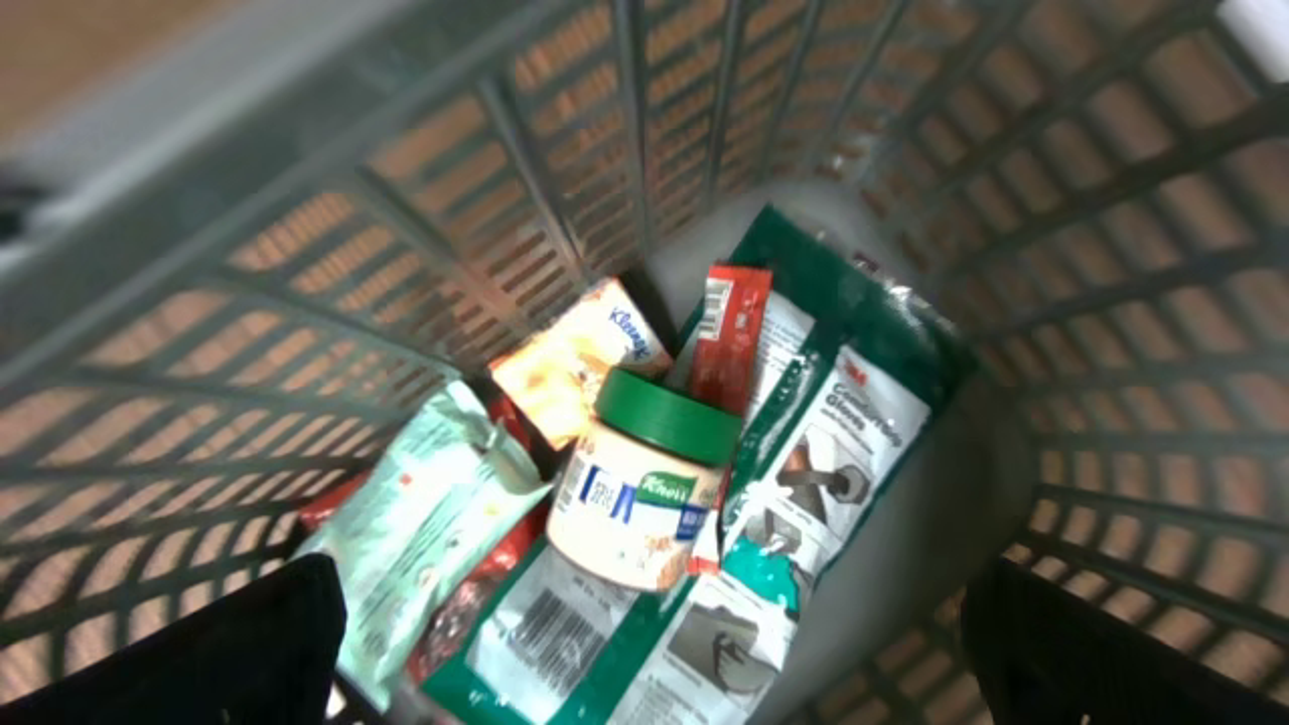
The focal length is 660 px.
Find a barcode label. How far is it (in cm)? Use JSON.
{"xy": [542, 635], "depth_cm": 28.7}
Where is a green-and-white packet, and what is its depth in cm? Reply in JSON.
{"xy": [826, 444], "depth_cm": 32.6}
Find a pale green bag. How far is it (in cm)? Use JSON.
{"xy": [415, 526], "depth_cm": 29.0}
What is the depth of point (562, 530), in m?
0.275
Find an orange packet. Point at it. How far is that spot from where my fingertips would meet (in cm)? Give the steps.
Where the fingertips would meet: pixel (643, 595), depth ≈ 9.5 cm
Orange packet: pixel (575, 363), depth ≈ 31.6 cm
Ahead = object depth − fingertip depth = 31.6 − 9.5 = 22.1 cm
Right of the fingertips ≈ -3.5 cm
Down from the fingertips ≈ -3.4 cm
Straight-line distance = √(ahead² + right² + down²) = √(22.1² + (-3.5)² + (-3.4)²) = 22.6 cm
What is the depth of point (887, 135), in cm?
28.9
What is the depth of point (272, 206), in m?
0.140
